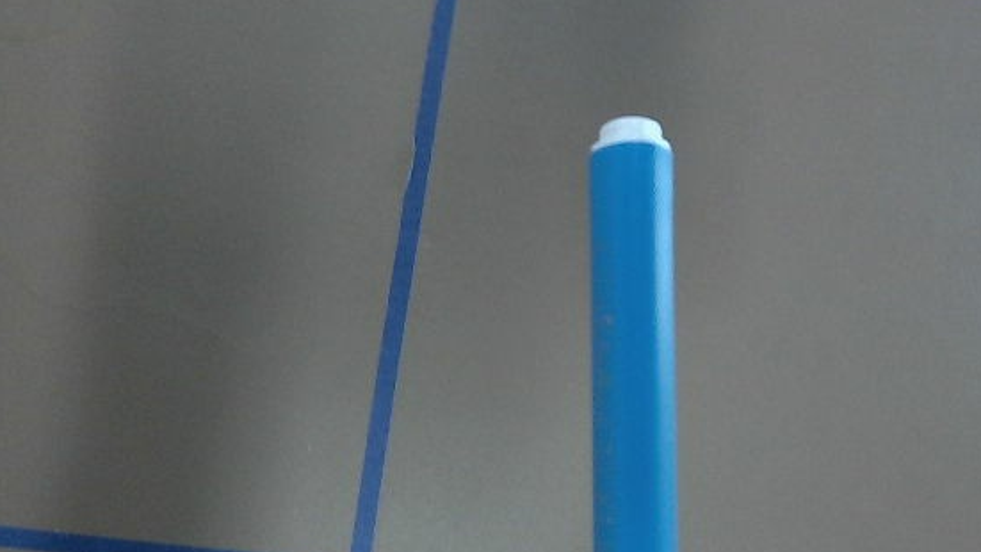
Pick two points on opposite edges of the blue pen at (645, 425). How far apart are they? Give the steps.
True size: about 1.4 cm
Opposite edges: (594, 426), (676, 425)
Size in the image = sqrt((676 - 594)^2 + (426 - 425)^2) = 82 px
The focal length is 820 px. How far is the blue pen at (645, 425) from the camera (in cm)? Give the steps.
Depth = focal length * true size / size in the image = 820 * 1.4 / 82 = 14.0 cm
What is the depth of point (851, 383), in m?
0.43
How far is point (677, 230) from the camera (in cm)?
42.9
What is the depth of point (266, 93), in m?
0.41
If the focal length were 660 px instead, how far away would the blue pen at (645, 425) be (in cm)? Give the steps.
Depth = focal length * true size / size in the image = 660 * 1.4 / 82 = 11.3 cm
